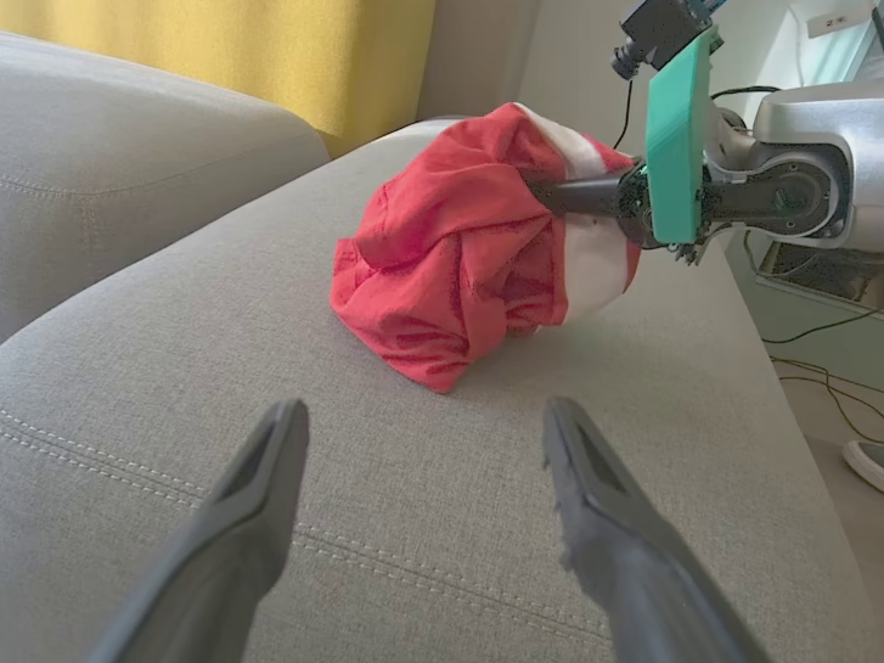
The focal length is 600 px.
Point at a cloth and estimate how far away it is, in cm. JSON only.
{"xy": [463, 268], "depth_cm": 31.6}
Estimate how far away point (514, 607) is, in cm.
27.1
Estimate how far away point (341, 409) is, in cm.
32.7
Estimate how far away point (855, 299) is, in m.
1.351
